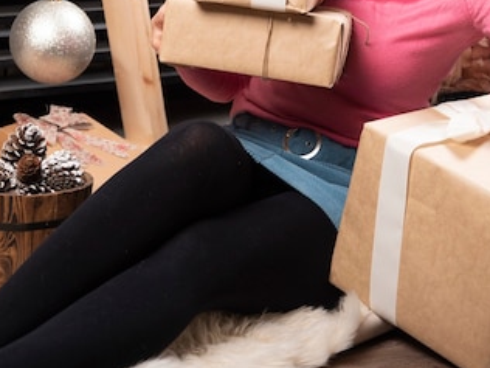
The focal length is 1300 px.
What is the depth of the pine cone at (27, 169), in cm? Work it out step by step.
Opposite edges: (29, 153), (29, 184)
True size ≈ 5.1 cm
Size in the image = 184 - 153 = 31 px
Depth = focal length * true size / size in the image = 1300 * 5.1 / 31 = 213.9 cm
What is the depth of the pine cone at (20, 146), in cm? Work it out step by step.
Opposite edges: (0, 150), (47, 150)
True size ≈ 8.2 cm
Size in the image = 47 - 0 = 47 px
Depth = focal length * true size / size in the image = 1300 * 8.2 / 47 = 226.8 cm
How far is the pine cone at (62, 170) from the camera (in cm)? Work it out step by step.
Opposite edges: (42, 173), (87, 173)
True size ≈ 7.5 cm
Size in the image = 87 - 42 = 45 px
Depth = focal length * true size / size in the image = 1300 * 7.5 / 45 = 216.7 cm
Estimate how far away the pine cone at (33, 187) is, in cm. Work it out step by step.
Opposite edges: (17, 189), (48, 186)
True size ≈ 5.2 cm
Size in the image = sqrt((48 - 17)^2 + (189 - 186)^2) = 31 px
Depth = focal length * true size / size in the image = 1300 * 5.2 / 31 = 218.1 cm
